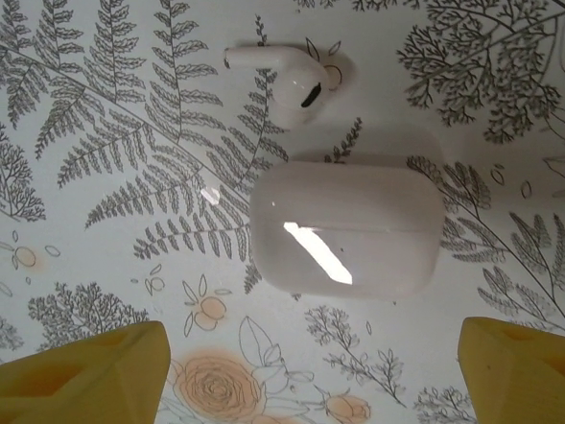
Operator: Would the hand remain short of the charging case @ (345,227) following a 0.05 m forward move along its axis?
Robot: no
Operator: To get my fingers lined up with the charging case @ (345,227), which way and how far do I move sideways in metres? Use a full sentence.
Robot: Measured left/right from the fingertips, the charging case @ (345,227) sits 0.01 m to the right.
